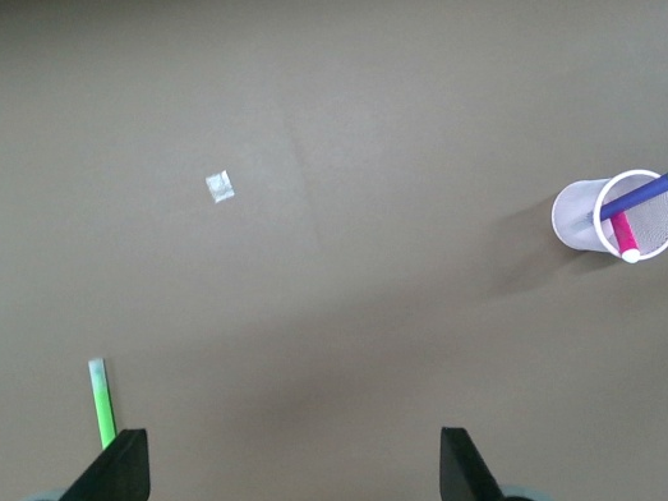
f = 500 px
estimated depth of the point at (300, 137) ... 22 inches
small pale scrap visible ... yes
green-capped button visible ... no
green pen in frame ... yes
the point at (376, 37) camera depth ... 22 inches
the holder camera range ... 21 inches
